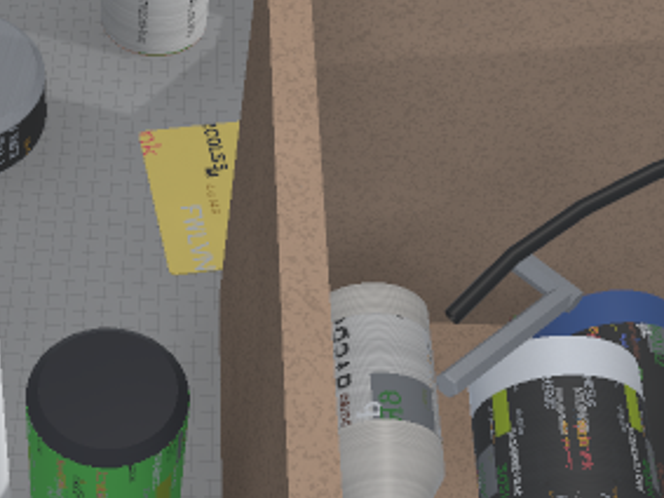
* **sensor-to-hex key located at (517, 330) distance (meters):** 0.517
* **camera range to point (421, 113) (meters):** 0.585
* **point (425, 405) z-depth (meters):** 0.614
